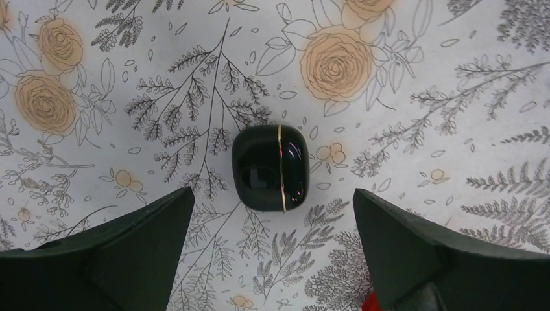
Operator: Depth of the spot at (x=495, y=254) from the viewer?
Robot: About 0.063 meters.
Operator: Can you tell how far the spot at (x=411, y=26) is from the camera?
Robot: About 0.144 meters.
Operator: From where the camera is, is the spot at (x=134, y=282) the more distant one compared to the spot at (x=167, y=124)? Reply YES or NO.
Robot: NO.
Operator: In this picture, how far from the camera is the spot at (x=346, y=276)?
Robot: About 0.207 meters.
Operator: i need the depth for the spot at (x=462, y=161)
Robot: About 0.168 meters.
